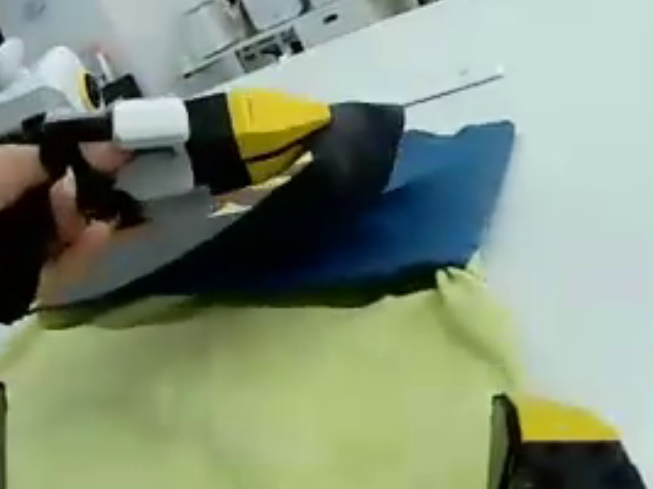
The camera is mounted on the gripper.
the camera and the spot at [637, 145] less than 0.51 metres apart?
Yes.
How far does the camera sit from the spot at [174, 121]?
0.202 metres.
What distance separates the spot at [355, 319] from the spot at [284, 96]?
0.101 metres.
